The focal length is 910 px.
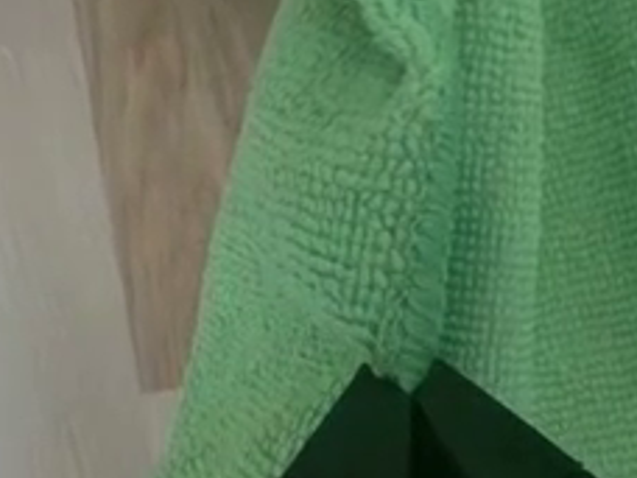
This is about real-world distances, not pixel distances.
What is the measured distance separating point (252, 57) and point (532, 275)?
6.6 centimetres

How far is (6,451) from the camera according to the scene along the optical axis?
170 millimetres

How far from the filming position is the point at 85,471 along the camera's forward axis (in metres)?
0.167

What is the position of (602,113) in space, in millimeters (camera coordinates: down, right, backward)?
(-20, 44, -143)

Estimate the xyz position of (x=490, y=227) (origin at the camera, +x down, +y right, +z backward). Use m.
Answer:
(-0.002, 0.025, -0.135)

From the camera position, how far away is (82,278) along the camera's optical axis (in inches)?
6.70

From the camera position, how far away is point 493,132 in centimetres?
13.6

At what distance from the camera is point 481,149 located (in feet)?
0.445

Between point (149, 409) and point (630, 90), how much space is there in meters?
0.099

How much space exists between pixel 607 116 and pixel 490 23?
0.024 metres

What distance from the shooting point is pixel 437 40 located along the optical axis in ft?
0.429

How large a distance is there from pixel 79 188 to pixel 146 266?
0.068 feet

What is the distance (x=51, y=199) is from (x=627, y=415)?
10.9 centimetres

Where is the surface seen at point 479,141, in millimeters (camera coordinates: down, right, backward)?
(-15, 24, -136)

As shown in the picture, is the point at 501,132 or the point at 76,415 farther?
the point at 76,415

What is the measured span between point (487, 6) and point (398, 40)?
1.7 cm

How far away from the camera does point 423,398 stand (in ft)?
0.305

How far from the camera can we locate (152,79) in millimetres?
171

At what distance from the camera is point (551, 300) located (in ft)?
0.465
